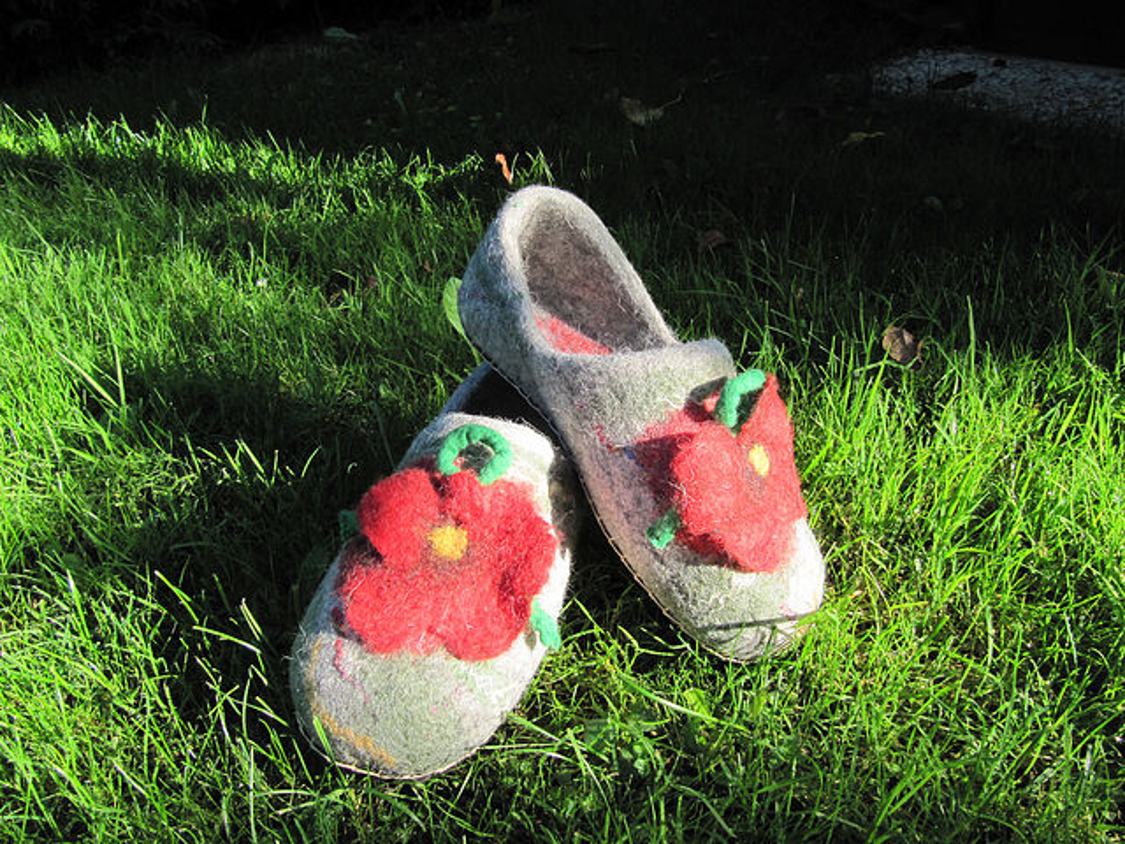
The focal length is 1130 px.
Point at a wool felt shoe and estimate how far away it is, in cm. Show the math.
Location: (649, 426)
Edges: (501, 211), (797, 633)
Size in pixels = √((797 - 501)² + (633 - 211)²) = 515 px
Actual size ≈ 22.9 cm
Distance = focal length · actual size / size in pixels = 1130 · 22.9 / 515 = 50.2 cm
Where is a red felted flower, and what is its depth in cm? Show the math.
Location: (445, 565)
Edges: (341, 603), (547, 524)
Size in pixels = √((547 - 341)² + (603 - 524)²) = 221 px
Actual size ≈ 8.9 cm
Distance = focal length · actual size / size in pixels = 1130 · 8.9 / 221 = 45.5 cm
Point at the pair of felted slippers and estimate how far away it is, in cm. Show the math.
Location: (517, 505)
Edges: (327, 753), (702, 341)
Size in pixels = √((702 - 327)² + (753 - 341)²) = 557 px
Actual size ≈ 24.1 cm
Distance = focal length · actual size / size in pixels = 1130 · 24.1 / 557 = 48.9 cm
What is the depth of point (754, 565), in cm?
48.4
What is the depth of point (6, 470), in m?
0.610
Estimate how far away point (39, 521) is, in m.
0.583
